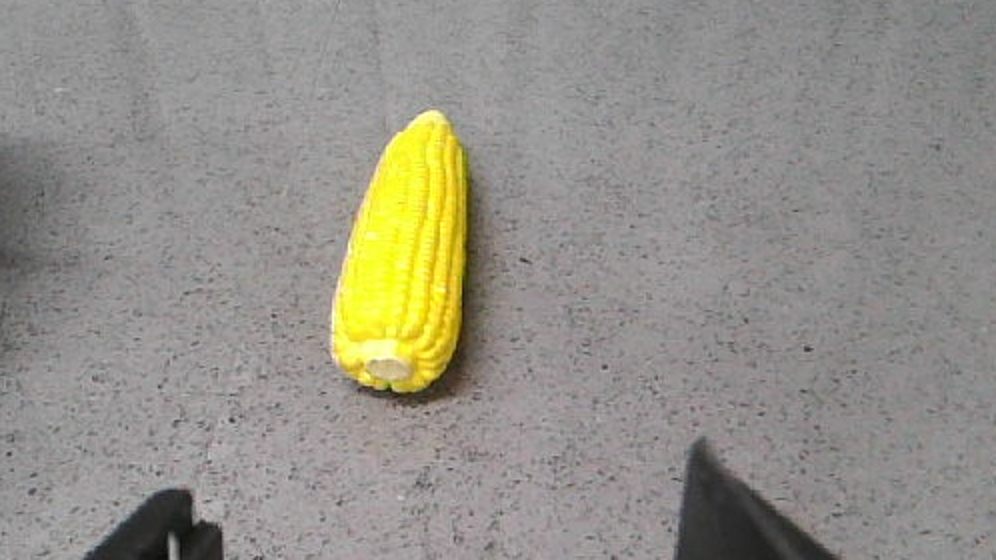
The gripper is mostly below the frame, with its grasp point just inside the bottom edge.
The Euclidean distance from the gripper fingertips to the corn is 25.8 centimetres.
